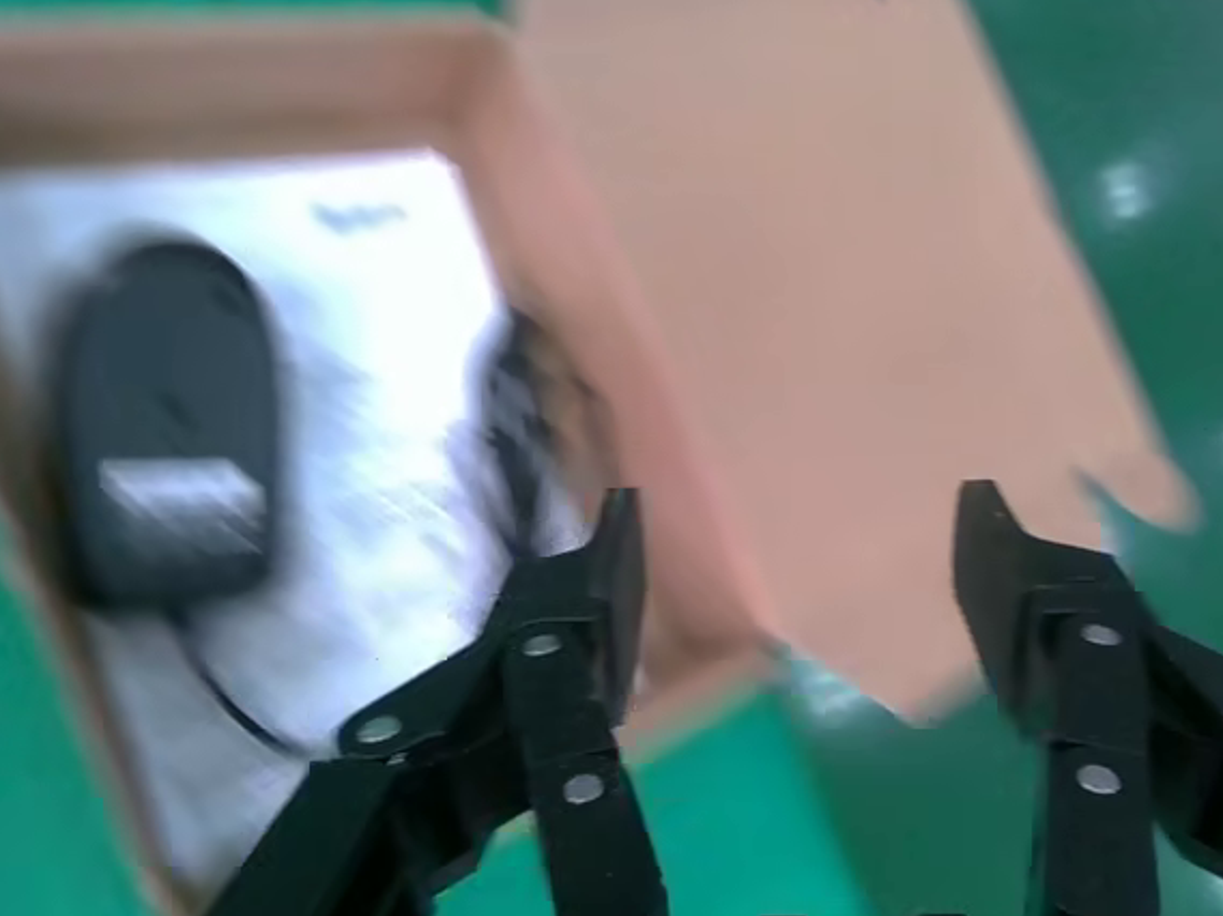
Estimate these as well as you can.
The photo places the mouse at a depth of 269 mm.
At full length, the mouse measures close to 113 mm.
